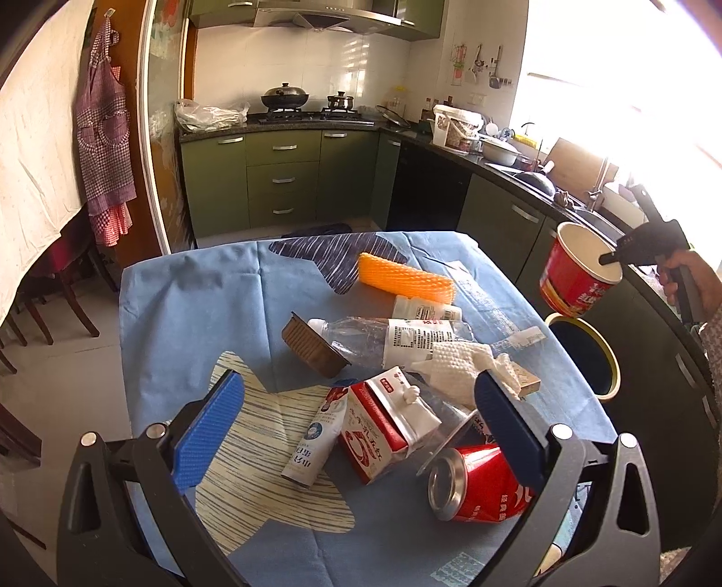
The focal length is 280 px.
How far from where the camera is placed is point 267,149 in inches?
57.42

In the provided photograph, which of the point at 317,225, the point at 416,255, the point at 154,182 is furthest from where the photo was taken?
the point at 317,225

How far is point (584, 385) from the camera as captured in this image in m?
0.30

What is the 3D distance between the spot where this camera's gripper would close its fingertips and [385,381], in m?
0.04

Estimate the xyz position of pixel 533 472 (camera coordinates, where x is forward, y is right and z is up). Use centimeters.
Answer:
(5.8, 5.2, -5.3)

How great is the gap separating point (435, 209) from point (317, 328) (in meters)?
1.22

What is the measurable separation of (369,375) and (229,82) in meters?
2.22

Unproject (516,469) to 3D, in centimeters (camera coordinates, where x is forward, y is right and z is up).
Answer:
(6.7, 5.2, -5.7)

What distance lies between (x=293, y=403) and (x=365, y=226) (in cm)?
185.8

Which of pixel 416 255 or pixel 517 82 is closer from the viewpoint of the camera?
pixel 416 255

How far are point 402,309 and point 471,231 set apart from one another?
961 millimetres

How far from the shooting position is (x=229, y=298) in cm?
36.3

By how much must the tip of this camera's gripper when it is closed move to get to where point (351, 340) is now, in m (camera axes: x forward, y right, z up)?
(0.152, -0.006, -0.011)

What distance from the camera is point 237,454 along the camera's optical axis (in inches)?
8.37

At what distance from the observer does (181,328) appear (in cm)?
31.2

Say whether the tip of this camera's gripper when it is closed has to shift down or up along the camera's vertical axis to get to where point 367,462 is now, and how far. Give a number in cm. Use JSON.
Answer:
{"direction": "down", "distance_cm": 9.1}

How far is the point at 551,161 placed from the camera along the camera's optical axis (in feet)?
3.46

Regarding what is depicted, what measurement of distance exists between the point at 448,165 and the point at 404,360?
3.870ft

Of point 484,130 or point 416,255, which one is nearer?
point 416,255

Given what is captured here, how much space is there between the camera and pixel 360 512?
0.19 meters

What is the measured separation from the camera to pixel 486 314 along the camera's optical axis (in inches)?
15.78

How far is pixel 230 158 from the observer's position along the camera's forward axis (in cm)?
140.0

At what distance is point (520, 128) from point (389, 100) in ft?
3.96

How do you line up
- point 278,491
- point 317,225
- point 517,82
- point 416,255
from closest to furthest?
1. point 278,491
2. point 416,255
3. point 517,82
4. point 317,225

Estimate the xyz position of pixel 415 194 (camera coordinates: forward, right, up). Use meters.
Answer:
(1.461, 0.322, 0.565)

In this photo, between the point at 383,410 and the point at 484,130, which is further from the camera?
the point at 484,130

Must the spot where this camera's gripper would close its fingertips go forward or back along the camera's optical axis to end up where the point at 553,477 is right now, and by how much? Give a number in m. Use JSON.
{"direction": "back", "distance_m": 0.085}
